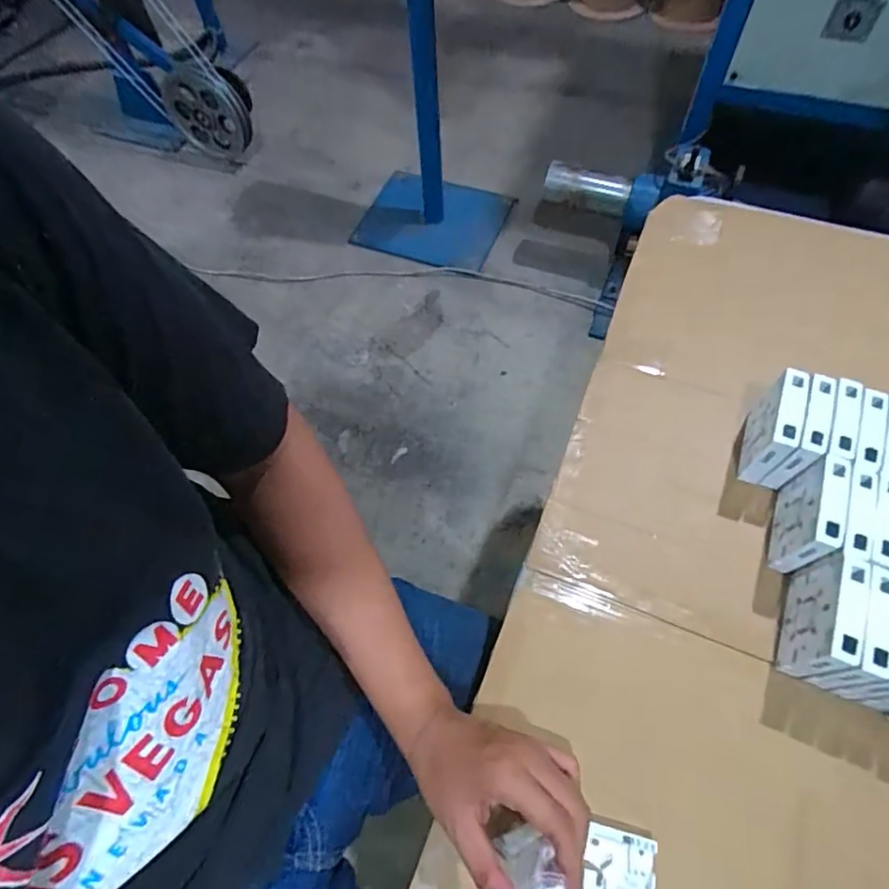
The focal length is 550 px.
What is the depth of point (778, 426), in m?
0.534
